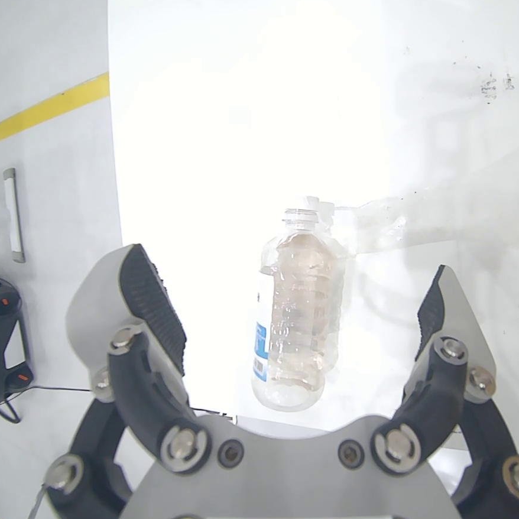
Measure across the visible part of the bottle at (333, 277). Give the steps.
Actual size ≈ 15.2 cm
Endpoints: (330, 203), (337, 360)
Apparent size = √((337 - 330)² + (360 - 203)²) = 157 px
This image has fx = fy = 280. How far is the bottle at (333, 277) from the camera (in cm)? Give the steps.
Depth = focal length · actual size / apparent size = 280 · 15.2 / 157 = 27.1 cm
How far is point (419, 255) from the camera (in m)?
0.246
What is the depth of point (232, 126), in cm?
28.9
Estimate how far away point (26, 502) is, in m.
1.581
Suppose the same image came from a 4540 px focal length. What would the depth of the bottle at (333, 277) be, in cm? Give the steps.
Depth = focal length · actual size / apparent size = 4540 · 15.2 / 157 = 439.5 cm
